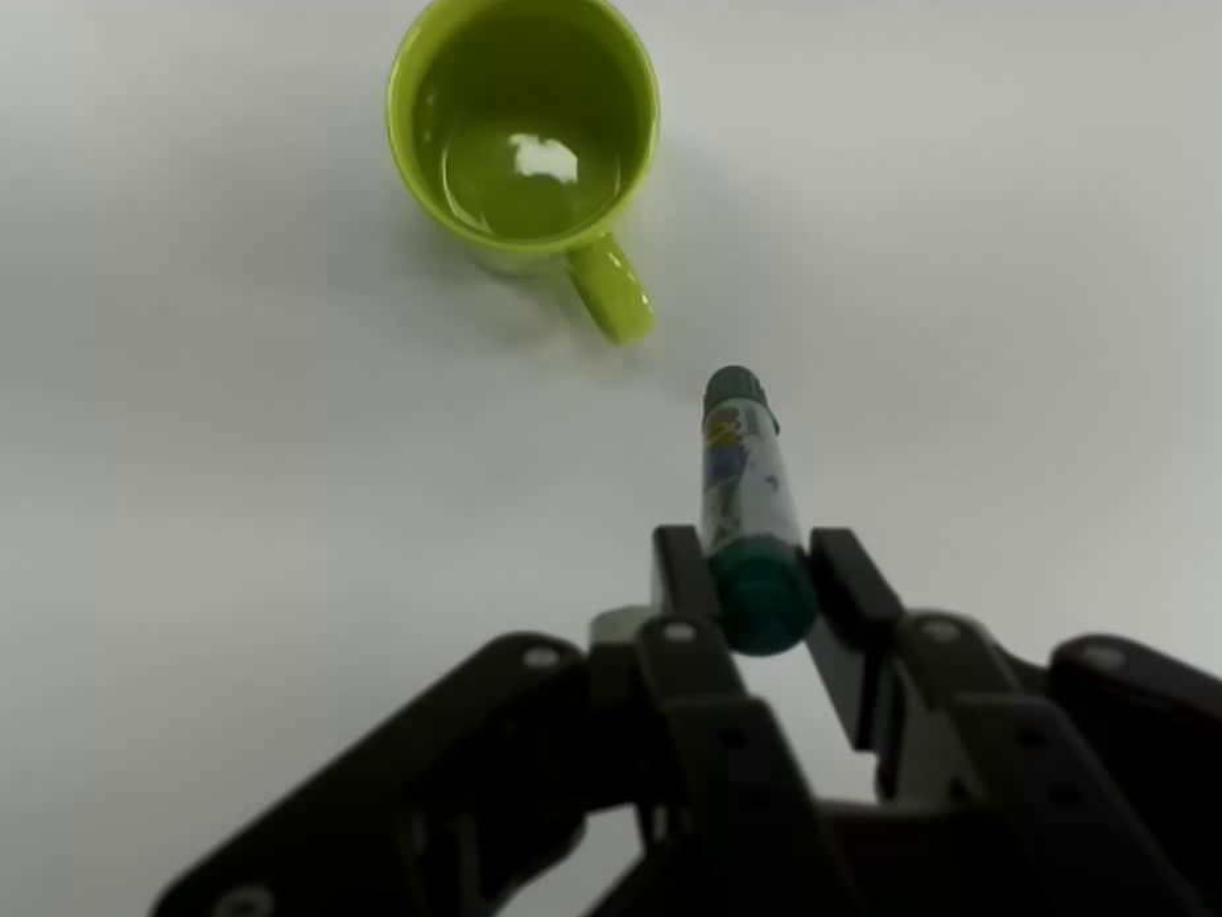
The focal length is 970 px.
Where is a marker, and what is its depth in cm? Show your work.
Position in the image: (747, 525)
Edges: (701, 520), (790, 502)
Size in pixels = √((790 - 701)² + (520 - 502)²) = 91 px
Actual size ≈ 1.7 cm
Distance = focal length · actual size / size in pixels = 970 · 1.7 / 91 = 18.1 cm
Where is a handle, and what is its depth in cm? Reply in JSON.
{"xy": [601, 272], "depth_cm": 32.2}
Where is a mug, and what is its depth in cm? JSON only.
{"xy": [519, 83], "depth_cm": 36.2}
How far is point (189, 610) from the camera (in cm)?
40.9
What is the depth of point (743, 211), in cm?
39.5
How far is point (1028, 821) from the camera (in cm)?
8.6
